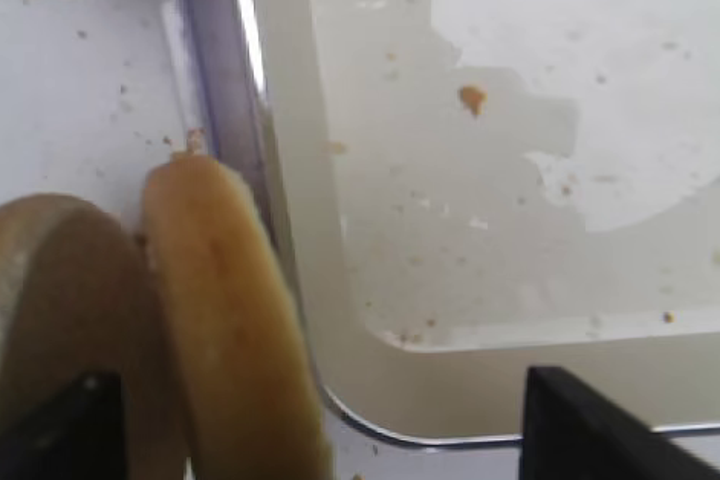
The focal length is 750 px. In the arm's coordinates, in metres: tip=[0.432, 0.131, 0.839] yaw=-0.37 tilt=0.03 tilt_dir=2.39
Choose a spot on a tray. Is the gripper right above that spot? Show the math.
Tray: pixel (334, 301)
Spot straight below the gripper: (324, 423)
Error right in the image ≈ 0.002 m
Error up in the image ≈ -0.005 m (measured in the arm's xy plane; from this camera angle, the point appears above the landing spot)
Image right, in the arm's axes = (cos(yaw), sin(yaw)) = (cos(-0.37), sin(-0.37)) = (0.932, -0.362)
Image up, in the arm's axes = (-sin(yaw), cos(yaw)) = (0.362, 0.932)
Move = error right × image right + error up × image up = 0.002 × (0.932, -0.362) + (-0.005) × (0.362, 0.932) = (0.000, -0.005) m
Target = tip + move = (0.432, 0.131) + (0.000, -0.005) = (0.432, 0.126) m
Length of the move = √(0.000² + (-0.005)²) = 0.005 m
Lined up (within 0.02 m)? 0.005 < 0.02, so yes
